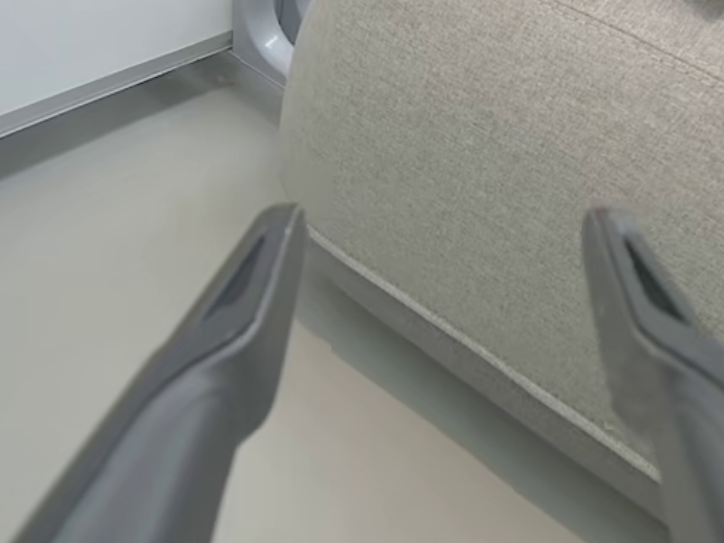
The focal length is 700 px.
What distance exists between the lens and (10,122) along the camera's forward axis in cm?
57.1

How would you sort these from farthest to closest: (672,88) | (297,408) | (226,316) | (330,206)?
(297,408)
(330,206)
(672,88)
(226,316)

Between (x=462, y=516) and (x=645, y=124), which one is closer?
(x=645, y=124)

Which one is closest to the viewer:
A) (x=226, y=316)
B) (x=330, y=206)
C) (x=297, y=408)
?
(x=226, y=316)

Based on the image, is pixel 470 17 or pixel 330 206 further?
pixel 330 206

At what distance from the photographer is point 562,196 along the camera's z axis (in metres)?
0.336

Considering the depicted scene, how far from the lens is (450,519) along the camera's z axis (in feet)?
1.599

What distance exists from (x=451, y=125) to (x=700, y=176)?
0.126 m

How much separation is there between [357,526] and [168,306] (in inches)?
8.77

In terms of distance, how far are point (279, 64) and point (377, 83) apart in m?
0.349

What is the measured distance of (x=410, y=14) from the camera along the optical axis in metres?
0.353

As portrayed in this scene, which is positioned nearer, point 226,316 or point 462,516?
point 226,316

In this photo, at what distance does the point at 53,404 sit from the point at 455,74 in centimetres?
35.4

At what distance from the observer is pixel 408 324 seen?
0.478 metres

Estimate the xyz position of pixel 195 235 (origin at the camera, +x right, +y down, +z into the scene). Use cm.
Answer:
(-14.2, -3.4, 61.4)

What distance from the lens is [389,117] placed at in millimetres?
381

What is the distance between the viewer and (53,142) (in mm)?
660

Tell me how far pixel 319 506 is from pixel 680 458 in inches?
17.00

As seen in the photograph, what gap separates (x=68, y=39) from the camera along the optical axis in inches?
22.14

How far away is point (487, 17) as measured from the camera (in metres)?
0.333

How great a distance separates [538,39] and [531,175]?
0.223 ft

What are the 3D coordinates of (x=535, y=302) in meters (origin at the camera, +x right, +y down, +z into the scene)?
(0.098, 0.016, 0.382)

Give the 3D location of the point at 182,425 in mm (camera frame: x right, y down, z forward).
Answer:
(-18, 16, 75)
